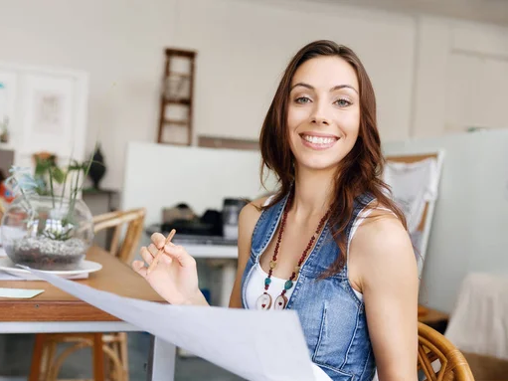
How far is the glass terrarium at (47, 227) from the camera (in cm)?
138.7
